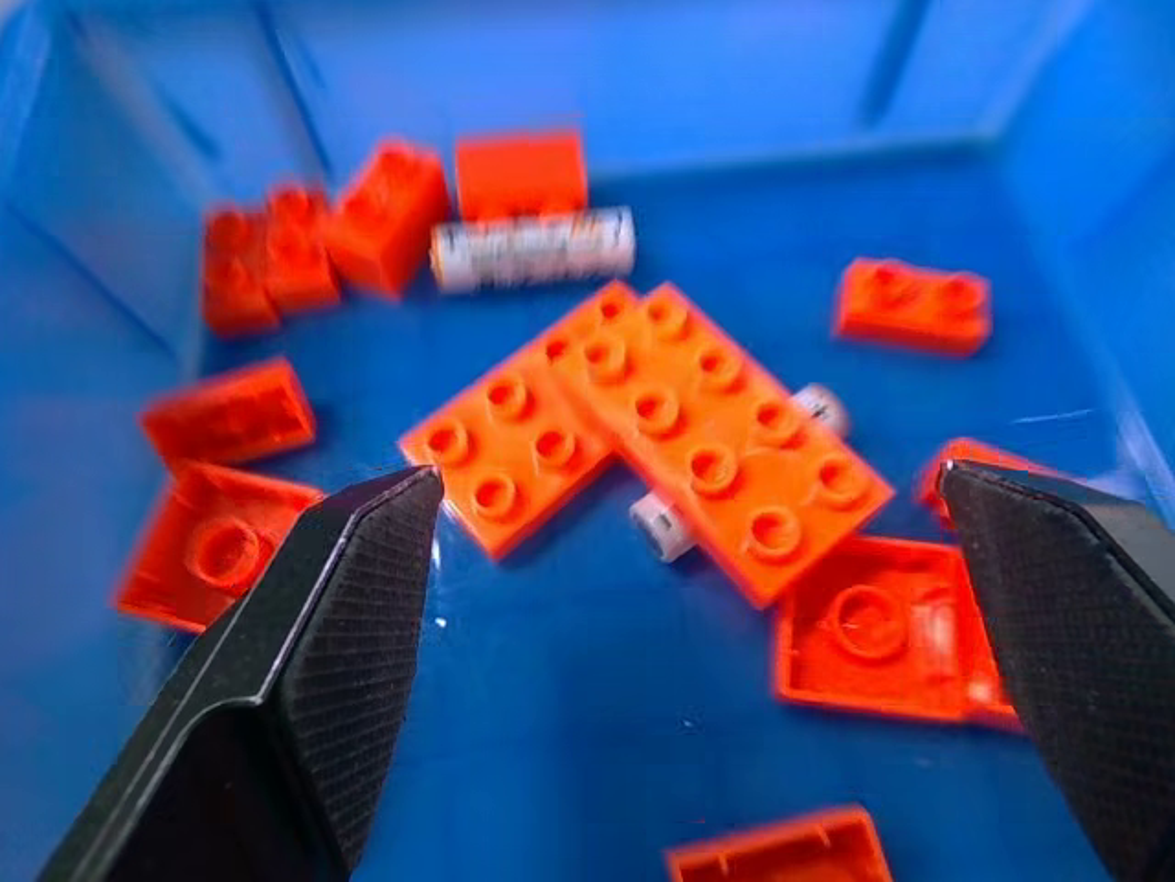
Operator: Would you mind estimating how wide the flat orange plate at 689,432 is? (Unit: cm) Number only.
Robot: 3.4
